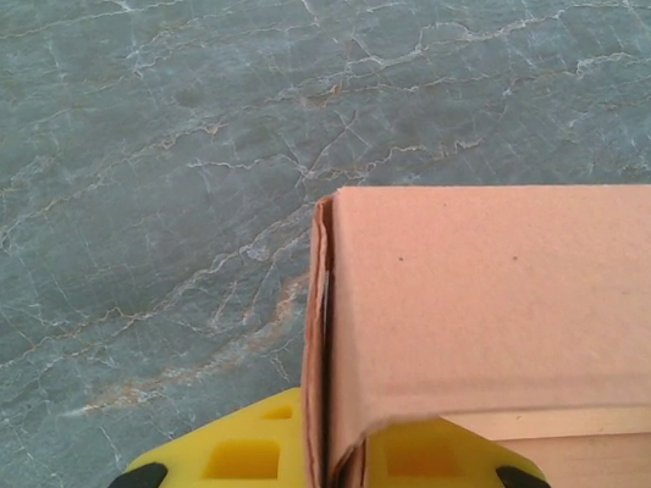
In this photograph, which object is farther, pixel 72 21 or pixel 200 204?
pixel 72 21

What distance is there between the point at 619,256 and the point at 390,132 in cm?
19.7

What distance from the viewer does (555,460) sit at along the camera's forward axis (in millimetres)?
142

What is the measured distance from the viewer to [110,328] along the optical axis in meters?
0.206

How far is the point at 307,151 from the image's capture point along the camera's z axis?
0.242 meters

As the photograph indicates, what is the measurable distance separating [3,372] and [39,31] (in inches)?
7.05

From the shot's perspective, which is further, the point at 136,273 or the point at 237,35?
the point at 237,35

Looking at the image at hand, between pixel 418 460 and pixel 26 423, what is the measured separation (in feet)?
0.601

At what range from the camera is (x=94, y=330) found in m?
0.205

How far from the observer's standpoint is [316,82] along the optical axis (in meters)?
0.257

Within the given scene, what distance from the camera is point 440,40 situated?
0.273 m

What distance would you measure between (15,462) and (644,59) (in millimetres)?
378

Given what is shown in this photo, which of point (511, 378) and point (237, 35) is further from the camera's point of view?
point (237, 35)

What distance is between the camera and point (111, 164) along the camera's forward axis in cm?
23.2

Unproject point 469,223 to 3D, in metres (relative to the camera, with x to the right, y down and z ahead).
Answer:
(0.020, -0.003, 0.066)

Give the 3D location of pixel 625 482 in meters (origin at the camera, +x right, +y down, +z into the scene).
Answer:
(0.087, 0.069, 0.140)

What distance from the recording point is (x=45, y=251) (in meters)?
0.215

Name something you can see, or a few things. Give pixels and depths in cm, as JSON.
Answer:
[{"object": "paper box", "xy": [525, 295], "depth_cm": 5.8}]
